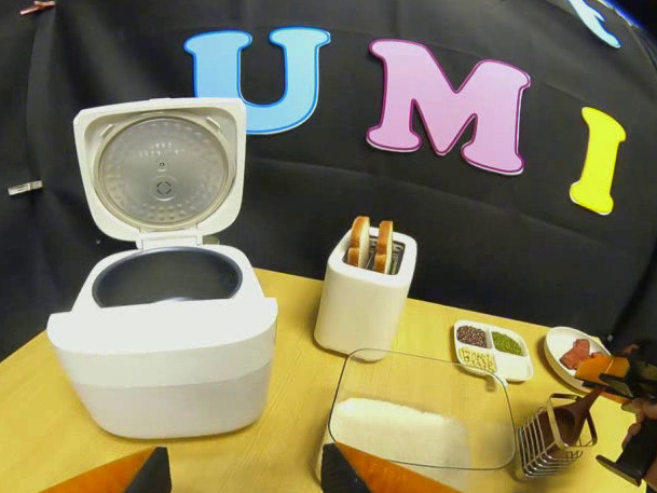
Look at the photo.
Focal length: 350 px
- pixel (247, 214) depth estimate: 30.0 inches.
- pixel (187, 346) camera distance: 9.8 inches.
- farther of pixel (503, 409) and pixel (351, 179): Pixel (351, 179).
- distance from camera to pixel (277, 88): 26.3 inches.
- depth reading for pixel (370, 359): 20.2 inches.
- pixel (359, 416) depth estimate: 14.5 inches.
